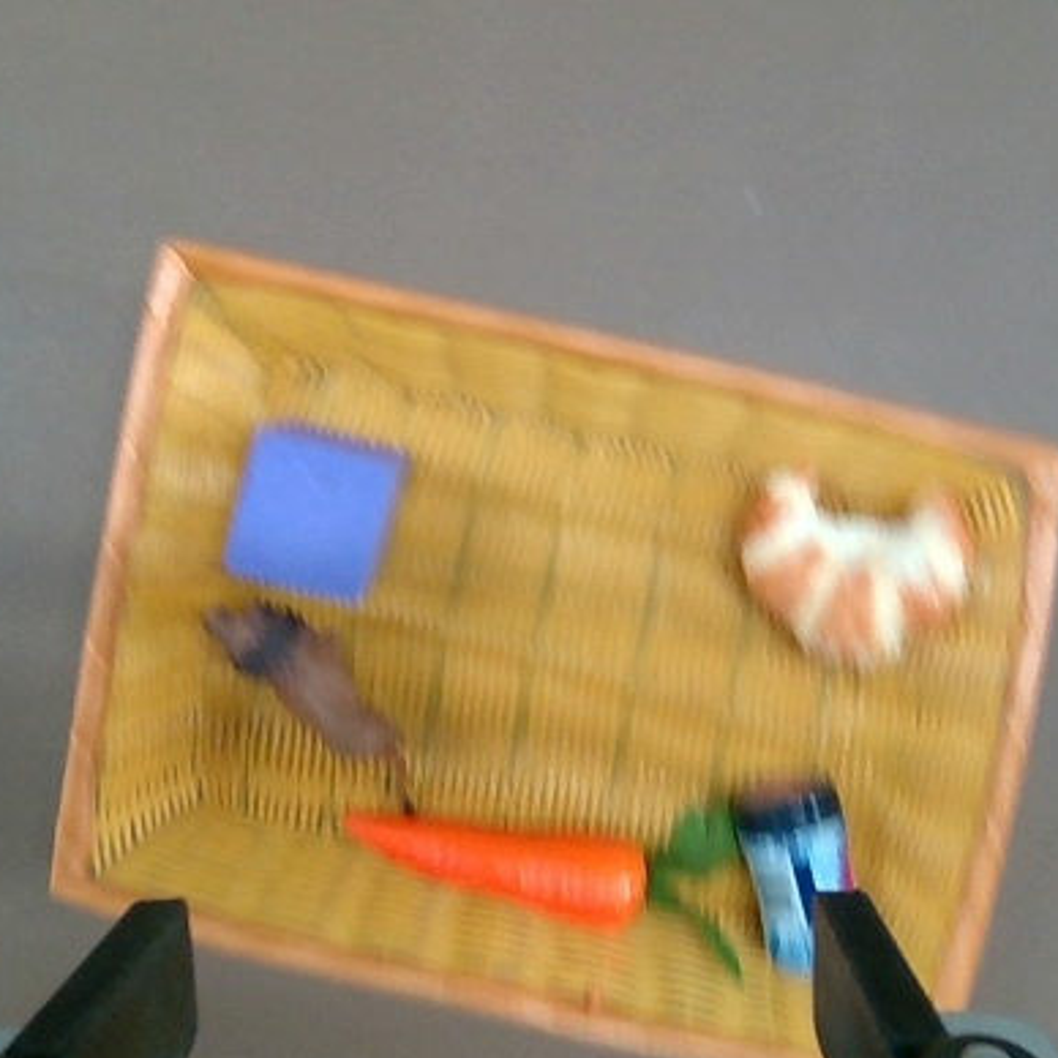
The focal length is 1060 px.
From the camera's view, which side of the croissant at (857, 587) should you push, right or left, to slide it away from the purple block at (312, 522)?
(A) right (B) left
B
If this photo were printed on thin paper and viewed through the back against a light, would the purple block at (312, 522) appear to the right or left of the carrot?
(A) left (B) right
B
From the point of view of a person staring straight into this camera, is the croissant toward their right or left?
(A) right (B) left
B
